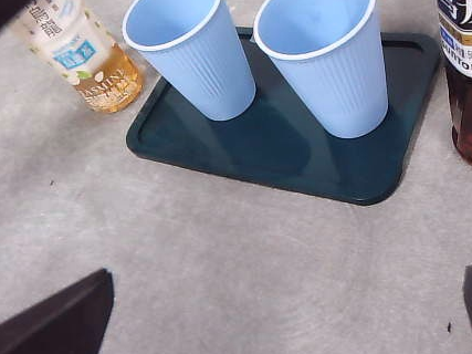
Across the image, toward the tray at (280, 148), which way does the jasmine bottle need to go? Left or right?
right
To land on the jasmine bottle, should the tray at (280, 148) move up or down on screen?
up
